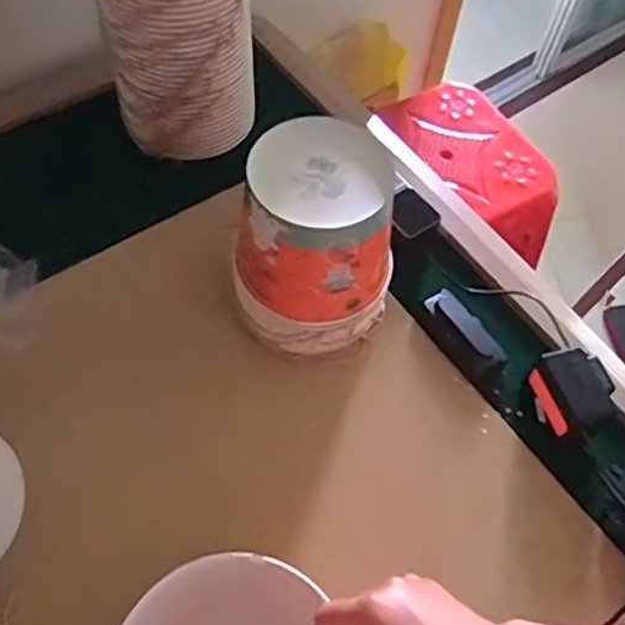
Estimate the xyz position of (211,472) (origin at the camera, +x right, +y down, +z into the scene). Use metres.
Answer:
(-0.094, 0.149, 0.636)

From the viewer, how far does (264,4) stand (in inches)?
48.79

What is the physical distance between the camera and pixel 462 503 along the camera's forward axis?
637mm

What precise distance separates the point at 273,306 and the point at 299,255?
0.088m

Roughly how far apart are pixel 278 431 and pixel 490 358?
0.226m

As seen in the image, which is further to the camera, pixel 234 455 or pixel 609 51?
pixel 609 51

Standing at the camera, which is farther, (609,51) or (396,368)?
(609,51)

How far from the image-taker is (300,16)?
127.3 cm

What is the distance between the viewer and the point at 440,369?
71.2 centimetres

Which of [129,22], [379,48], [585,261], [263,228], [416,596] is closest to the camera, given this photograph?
[416,596]

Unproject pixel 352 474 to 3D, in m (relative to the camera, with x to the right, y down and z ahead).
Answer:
(0.038, 0.151, 0.639)

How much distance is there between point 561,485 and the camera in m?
0.655

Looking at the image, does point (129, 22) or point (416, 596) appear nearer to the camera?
point (416, 596)

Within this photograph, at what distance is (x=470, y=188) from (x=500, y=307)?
0.368 metres

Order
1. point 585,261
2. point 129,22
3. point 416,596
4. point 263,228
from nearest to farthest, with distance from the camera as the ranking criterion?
1. point 416,596
2. point 263,228
3. point 129,22
4. point 585,261

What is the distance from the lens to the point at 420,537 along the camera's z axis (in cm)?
61.7

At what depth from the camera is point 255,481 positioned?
631 millimetres

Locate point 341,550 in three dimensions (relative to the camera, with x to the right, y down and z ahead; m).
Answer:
(0.026, 0.210, 0.606)

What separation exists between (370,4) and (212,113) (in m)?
0.647

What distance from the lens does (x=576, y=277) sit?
5.232 feet

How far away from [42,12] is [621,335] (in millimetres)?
1006

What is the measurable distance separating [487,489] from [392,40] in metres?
0.988

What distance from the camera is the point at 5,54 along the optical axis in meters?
0.932
